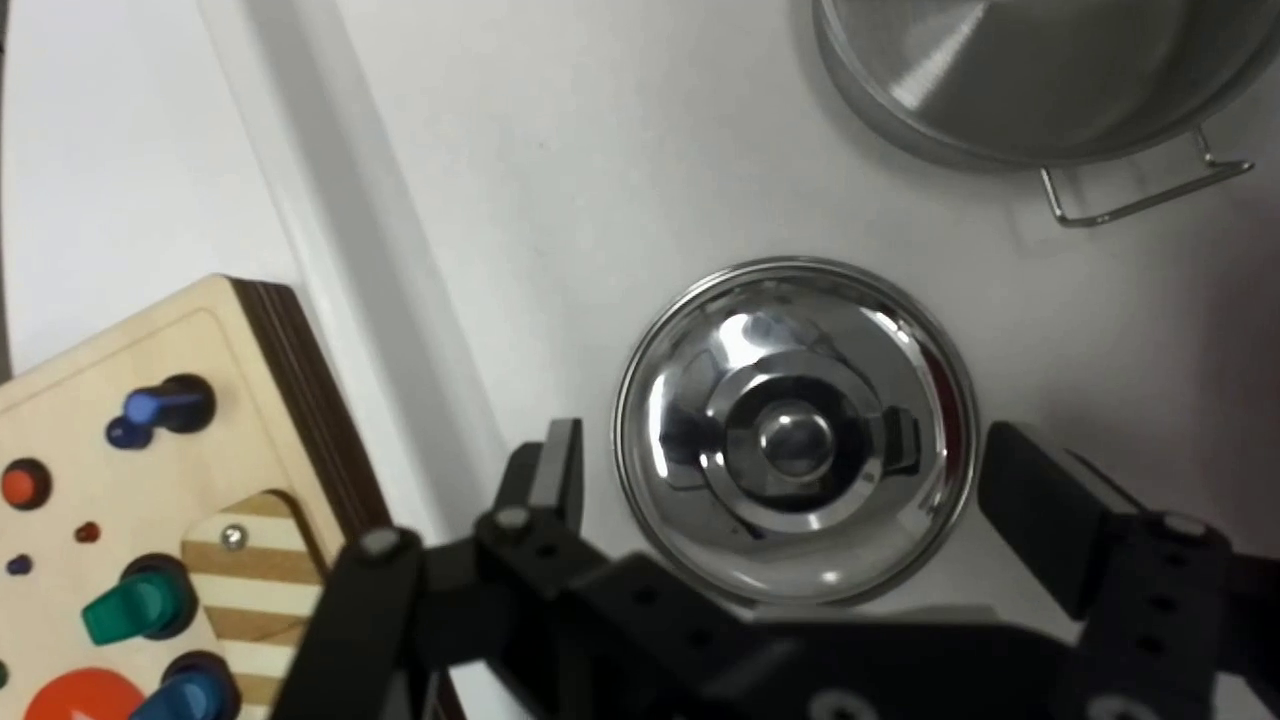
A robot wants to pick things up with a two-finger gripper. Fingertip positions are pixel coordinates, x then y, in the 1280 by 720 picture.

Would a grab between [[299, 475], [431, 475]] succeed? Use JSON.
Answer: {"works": false, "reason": "misses"}

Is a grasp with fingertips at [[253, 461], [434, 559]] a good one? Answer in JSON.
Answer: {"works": false, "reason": "misses"}

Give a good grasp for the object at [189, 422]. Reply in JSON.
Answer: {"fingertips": [[119, 403], [244, 407]]}

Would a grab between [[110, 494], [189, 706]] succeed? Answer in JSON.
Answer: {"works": true}

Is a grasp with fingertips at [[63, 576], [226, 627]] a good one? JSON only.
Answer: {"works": true}

